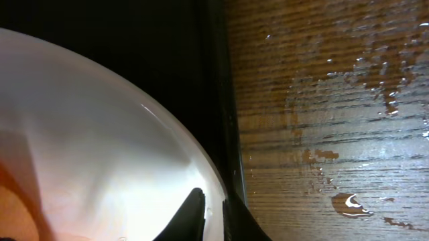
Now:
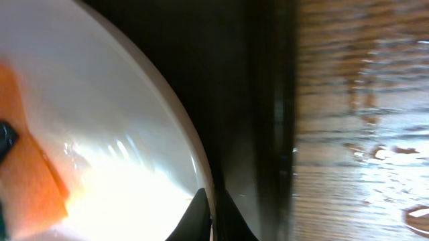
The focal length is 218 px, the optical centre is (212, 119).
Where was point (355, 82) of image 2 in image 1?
[283, 105]
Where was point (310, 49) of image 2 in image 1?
[249, 83]
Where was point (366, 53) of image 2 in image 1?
[287, 86]
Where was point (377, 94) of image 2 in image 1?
[298, 114]
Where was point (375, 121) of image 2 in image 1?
[301, 132]
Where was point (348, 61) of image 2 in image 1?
[276, 92]
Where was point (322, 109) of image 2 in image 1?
[263, 125]
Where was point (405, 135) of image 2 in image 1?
[322, 142]
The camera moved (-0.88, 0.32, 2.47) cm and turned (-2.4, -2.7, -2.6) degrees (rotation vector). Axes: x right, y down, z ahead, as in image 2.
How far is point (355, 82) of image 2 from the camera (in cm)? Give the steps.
Same point in image 1: (283, 105)
Lens distortion: small
Corrected for the turn = (283, 105) rotated by (2.4, 2.7, 2.6) degrees = (296, 99)
Shift in x = 296 - 355 = -59 px
Pixels from centre = 296 - 212 = 84 px
Depth = (focal length * move right - pixels from centre * move ahead) / shift = (218 * (-0.88) - 84 * 2.47) / (-59) = (-191.84 - 207.48) / (-59) = -399.32 / (-59) = 6.8 cm
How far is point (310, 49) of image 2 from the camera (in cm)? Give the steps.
Same point in image 1: (249, 83)
Lens distortion: small
Corrected for the turn = (249, 83) rotated by (2.4, 2.7, 2.6) degrees = (262, 75)
Shift in x = 262 - 310 = -48 px
Pixels from centre = 262 - 212 = 50 px
Depth = (focal length * move right - pixels from centre * move ahead) / shift = (218 * (-0.88) - 50 * 2.47) / (-48) = (-191.84 - 123.5) / (-48) = -315.34 / (-48) = 6.6 cm
